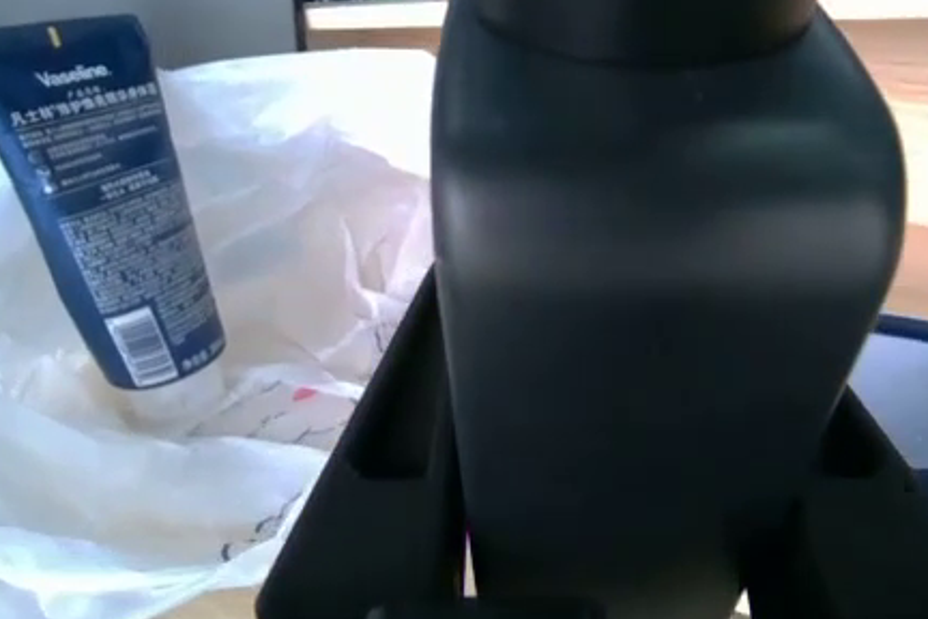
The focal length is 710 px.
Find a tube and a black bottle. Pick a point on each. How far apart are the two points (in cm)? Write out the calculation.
Tube: pixel (59, 78), depth ≈ 32.1 cm
Black bottle: pixel (669, 183), depth ≈ 5.1 cm
Gap across the image ≈ 24.7 cm
Depth gap = 32.1 - 5.1 = 27.0 cm
Straight-line distance = sqrt(gap across the image^2 + depth gap^2) = sqrt(24.7^2 + 27.0^2) = 36.6 cm
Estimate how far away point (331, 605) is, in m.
0.07
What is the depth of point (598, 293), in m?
0.05
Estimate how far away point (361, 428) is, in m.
0.09
